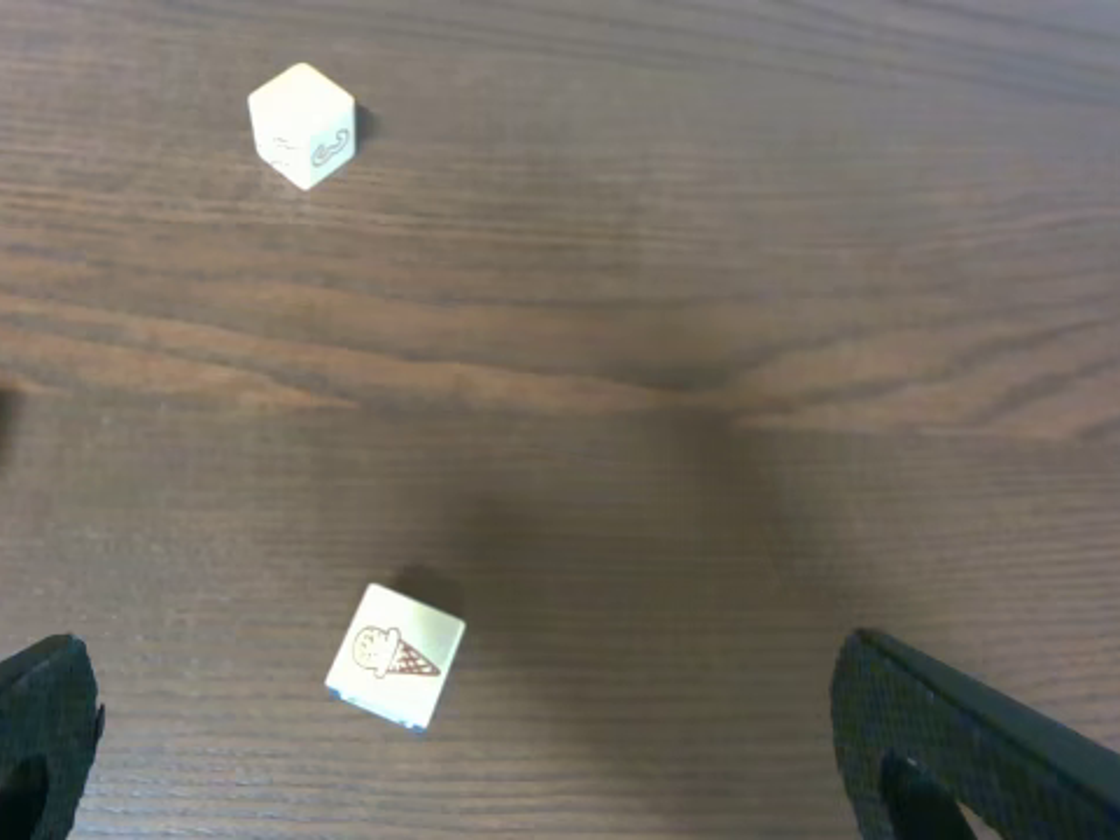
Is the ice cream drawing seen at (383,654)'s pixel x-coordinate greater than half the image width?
no
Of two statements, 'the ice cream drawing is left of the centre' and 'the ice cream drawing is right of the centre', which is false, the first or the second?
the second
